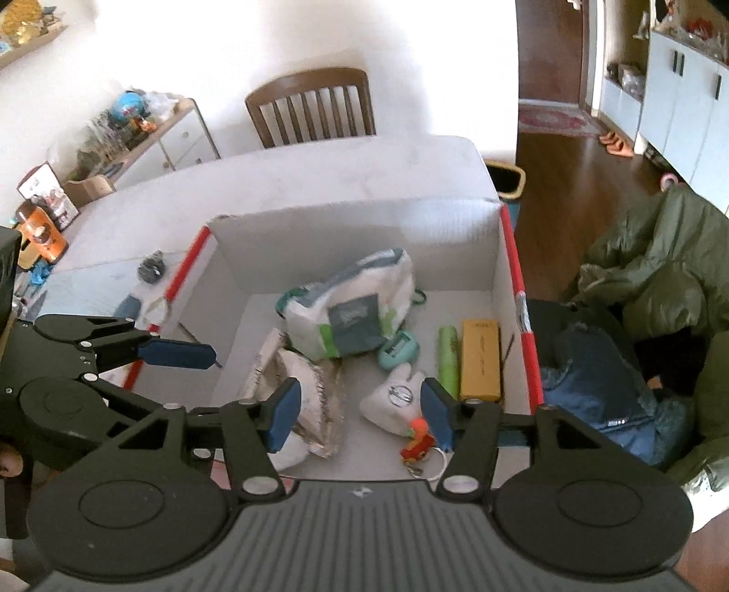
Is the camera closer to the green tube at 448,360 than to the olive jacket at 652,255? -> Yes
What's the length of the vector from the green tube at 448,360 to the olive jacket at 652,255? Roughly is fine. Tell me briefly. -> 18 in or so.
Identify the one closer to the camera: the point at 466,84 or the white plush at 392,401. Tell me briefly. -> Going with the white plush at 392,401.
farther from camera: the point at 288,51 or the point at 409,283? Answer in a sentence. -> My answer is the point at 288,51.
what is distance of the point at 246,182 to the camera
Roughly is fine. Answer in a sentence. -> The camera is 22 in from the point at 246,182.
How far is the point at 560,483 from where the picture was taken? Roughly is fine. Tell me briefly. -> About 2 in.
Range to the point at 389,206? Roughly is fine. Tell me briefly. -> Approximately 11 in.
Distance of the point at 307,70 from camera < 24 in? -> No
